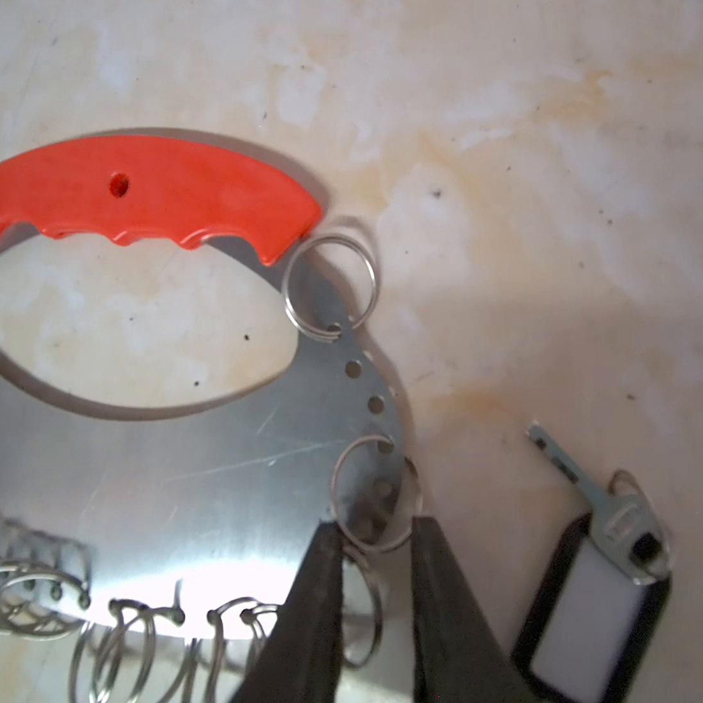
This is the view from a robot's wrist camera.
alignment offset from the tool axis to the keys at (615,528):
5 centimeters to the right / 1 centimeter up.
